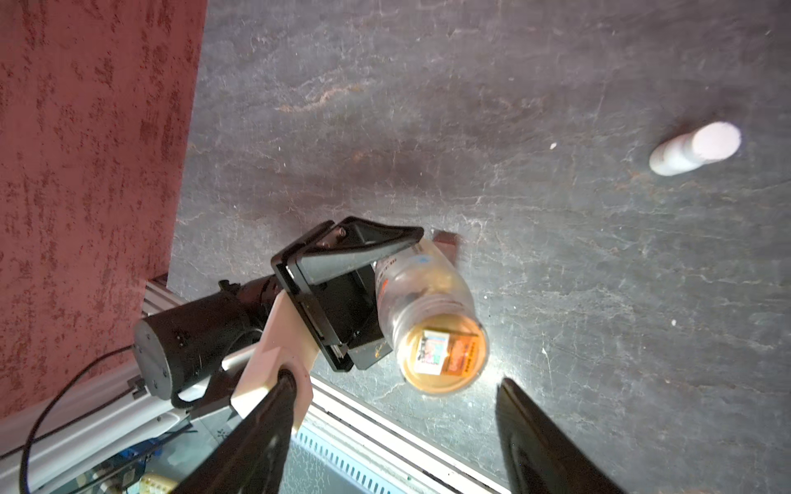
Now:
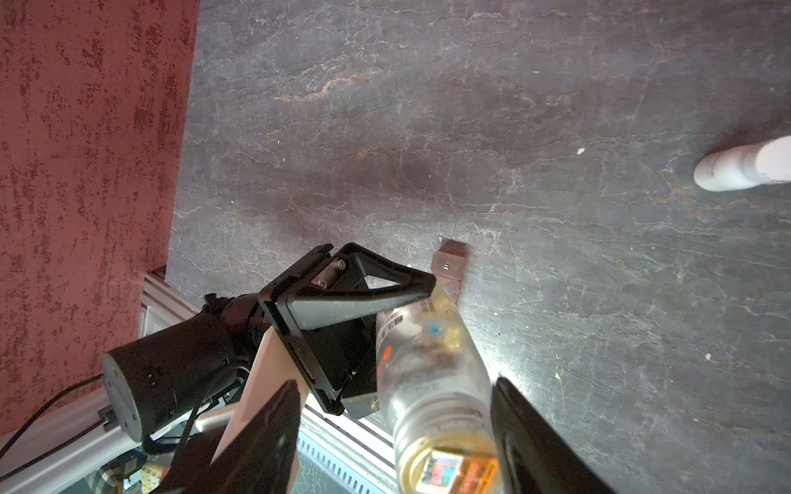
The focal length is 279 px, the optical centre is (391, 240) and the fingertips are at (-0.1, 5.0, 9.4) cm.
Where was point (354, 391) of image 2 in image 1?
[358, 346]
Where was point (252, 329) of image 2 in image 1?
[264, 302]
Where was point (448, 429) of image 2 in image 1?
[435, 311]
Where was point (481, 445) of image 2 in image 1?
[463, 326]
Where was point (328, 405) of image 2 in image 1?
[336, 363]
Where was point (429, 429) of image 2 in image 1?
[421, 314]
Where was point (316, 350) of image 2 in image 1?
[323, 307]
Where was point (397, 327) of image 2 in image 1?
[392, 265]
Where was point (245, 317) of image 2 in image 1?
[257, 293]
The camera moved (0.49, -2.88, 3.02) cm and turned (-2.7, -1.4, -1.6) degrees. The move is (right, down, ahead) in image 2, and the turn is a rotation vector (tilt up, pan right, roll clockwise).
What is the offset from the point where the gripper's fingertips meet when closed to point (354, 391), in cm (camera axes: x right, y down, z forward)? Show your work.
Match in image 1: (358, 346)
Lens distortion: small
With the camera's turn undone = (358, 346) rotated by (2.7, 1.4, 1.6) degrees = (363, 330)
Shift in y = 330 - 391 = -61 px
Pixels from centre = 330 - 240 = 90 px
Depth = (focal length * move down - pixels from centre * move ahead) / shift = (279 * (-2.88) - 90 * 3.02) / (-61) = (-803.52 - 271.8) / (-61) = -1075.32 / (-61) = 17.6 cm
Right of the camera: about -2.3 cm
Down from the camera: about 8.9 cm
From the fingertips = (right, down, depth) - fingertips = (-2.3, 8.9, 17.6) - (-0.1, 5.0, 9.4) = (-2.2, 3.9, 8.2) cm
Between the fingers? no
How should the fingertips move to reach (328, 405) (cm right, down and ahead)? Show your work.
Match in image 1: (336, 363)
Lens distortion: small
With the camera's turn undone = (336, 363) rotated by (2.7, 1.4, 1.6) degrees = (341, 346)
Shift in y = 346 - 405 = -59 px
Pixels from centre = 346 - 240 = 106 px
Depth = (focal length * move down - pixels from centre * move ahead) / shift = (279 * (-2.88) - 106 * 3.02) / (-59) = (-803.52 - 320.12) / (-59) = -1123.64 / (-59) = 19.0 cm
Right of the camera: about -4.3 cm
Down from the camera: about 10.6 cm
From the fingertips = (right, down, depth) - fingertips = (-4.3, 10.6, 19.0) - (-0.1, 5.0, 9.4) = (-4.2, 5.6, 9.6) cm
Between the fingers? no
